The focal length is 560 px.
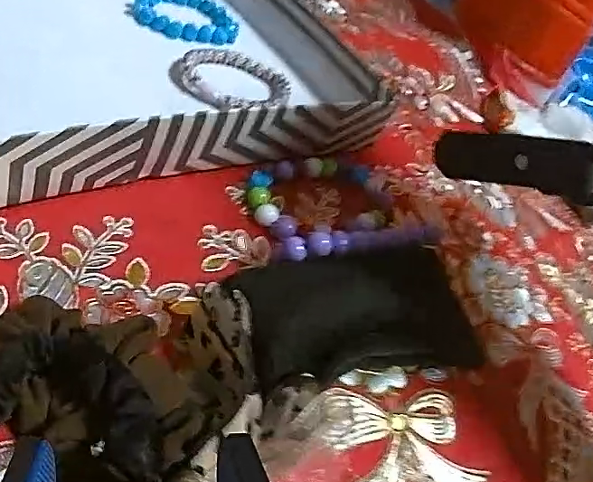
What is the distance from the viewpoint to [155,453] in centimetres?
14.3

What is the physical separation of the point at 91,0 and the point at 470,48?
13.34 inches

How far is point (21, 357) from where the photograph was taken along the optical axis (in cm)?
13.8

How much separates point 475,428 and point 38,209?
201mm

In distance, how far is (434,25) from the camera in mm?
506

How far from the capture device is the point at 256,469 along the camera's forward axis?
9.7 cm

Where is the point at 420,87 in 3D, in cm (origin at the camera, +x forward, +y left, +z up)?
(40.5, -9.8, 11.5)

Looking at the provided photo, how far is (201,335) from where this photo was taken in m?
0.175

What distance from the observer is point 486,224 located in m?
0.323

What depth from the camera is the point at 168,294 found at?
196mm

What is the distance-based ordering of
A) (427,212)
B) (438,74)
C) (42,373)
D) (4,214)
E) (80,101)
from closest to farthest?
(42,373) → (4,214) → (80,101) → (427,212) → (438,74)

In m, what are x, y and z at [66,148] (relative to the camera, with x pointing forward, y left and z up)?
(0.179, 0.078, 0.033)

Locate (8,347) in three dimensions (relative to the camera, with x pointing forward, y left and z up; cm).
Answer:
(13.8, 8.0, -2.9)

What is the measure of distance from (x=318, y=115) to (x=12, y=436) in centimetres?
18.6

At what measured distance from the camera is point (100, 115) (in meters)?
0.239

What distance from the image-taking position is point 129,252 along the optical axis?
0.200 m

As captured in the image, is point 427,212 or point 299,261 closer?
point 299,261

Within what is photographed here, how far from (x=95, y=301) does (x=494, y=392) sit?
179mm

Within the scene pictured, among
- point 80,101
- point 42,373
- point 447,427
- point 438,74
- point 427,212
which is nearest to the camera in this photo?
point 42,373

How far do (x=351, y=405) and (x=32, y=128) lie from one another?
0.173 m

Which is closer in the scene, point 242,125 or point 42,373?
point 42,373

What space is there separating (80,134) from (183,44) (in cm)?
14.8

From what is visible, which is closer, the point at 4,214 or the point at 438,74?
the point at 4,214
